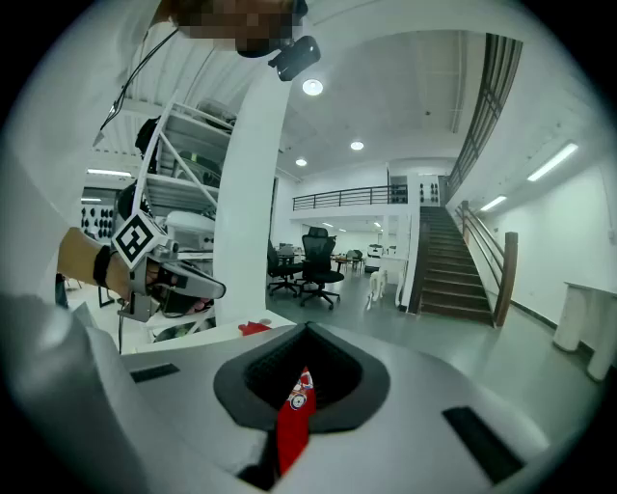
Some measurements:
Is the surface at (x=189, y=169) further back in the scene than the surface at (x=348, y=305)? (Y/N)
N

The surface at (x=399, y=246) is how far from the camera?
206 cm

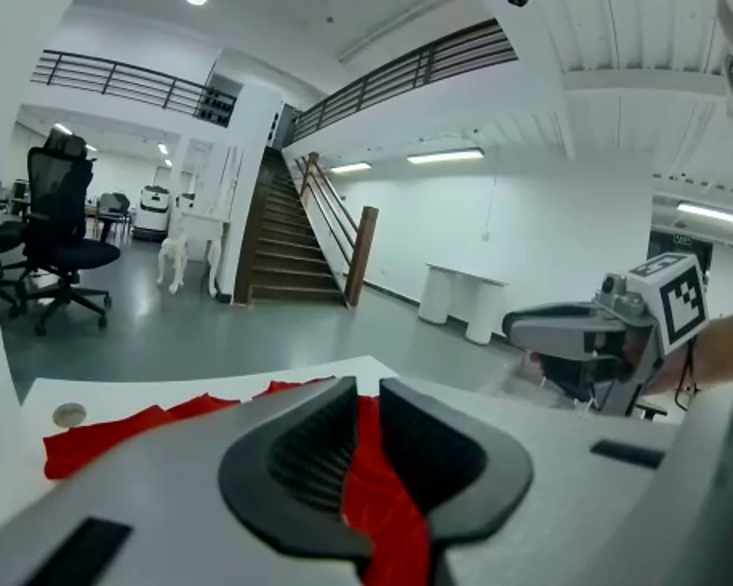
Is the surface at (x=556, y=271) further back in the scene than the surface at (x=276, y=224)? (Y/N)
N

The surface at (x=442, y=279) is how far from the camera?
307 cm

